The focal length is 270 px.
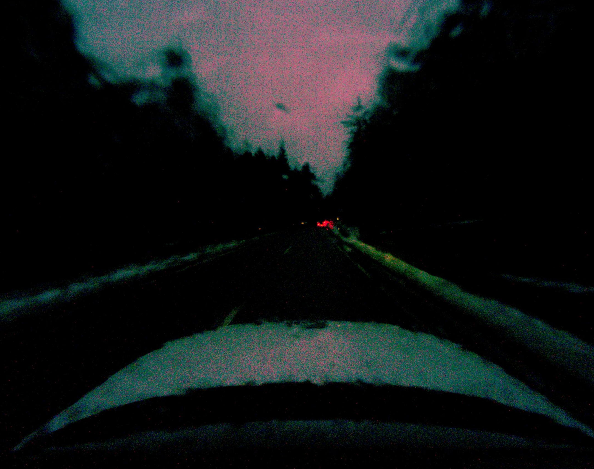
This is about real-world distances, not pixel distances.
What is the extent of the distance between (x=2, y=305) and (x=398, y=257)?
1035 centimetres

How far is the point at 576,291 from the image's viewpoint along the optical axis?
3056 mm

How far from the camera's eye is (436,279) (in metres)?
5.95

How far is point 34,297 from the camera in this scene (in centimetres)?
690

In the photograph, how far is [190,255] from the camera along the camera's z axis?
579 inches

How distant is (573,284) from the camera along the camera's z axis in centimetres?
313

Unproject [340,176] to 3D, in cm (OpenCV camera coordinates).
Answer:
(1058, -1418, 6414)

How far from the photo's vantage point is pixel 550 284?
3396 millimetres

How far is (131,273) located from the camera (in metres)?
9.21

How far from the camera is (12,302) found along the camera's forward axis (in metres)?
6.43

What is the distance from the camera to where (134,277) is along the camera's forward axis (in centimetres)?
839

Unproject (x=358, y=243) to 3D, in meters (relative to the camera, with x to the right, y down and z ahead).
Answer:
(3.63, 0.48, 15.74)

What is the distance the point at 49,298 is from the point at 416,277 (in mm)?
8593

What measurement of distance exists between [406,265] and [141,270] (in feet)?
32.3

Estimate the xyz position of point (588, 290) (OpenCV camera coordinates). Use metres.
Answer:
(3.20, 0.60, 2.91)
